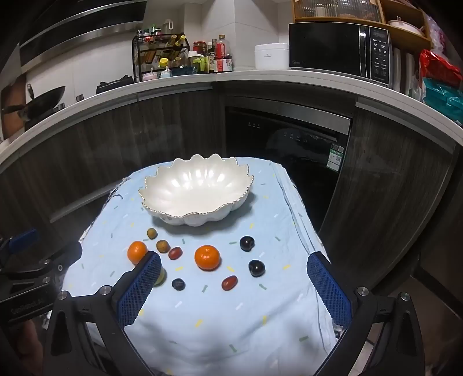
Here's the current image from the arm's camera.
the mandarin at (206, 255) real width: 5 centimetres
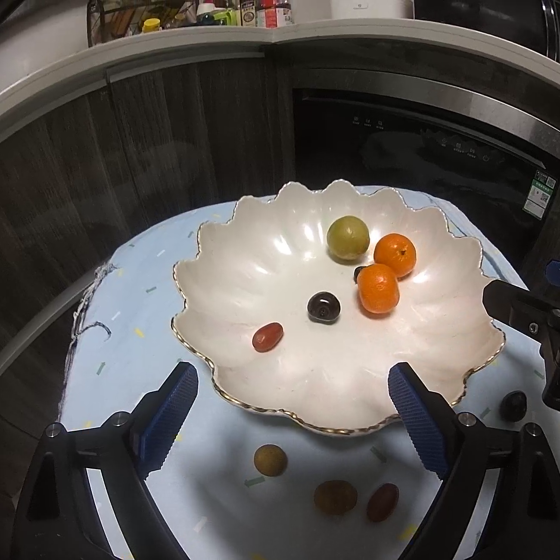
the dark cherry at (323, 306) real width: 3 centimetres
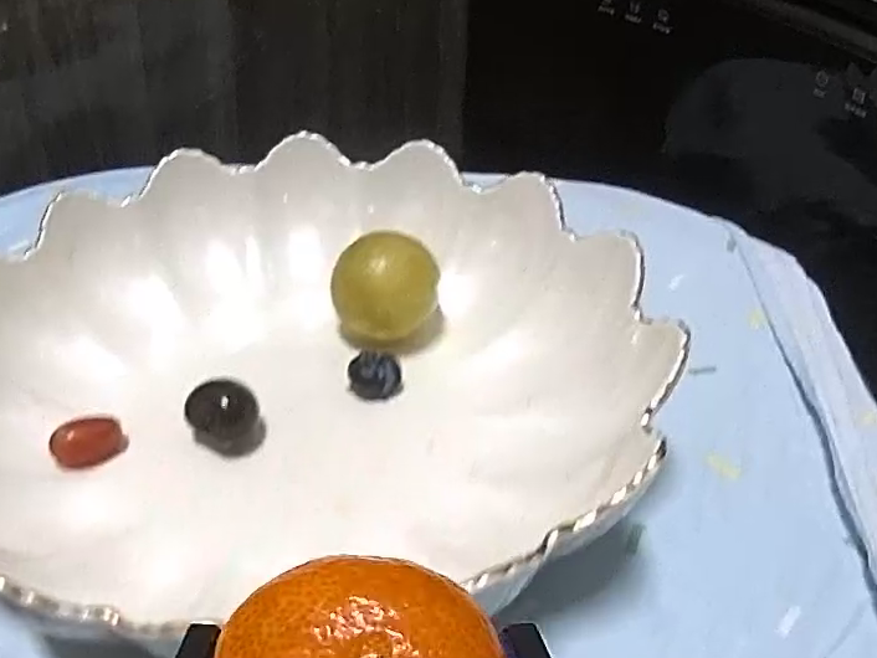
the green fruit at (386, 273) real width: 5 centimetres
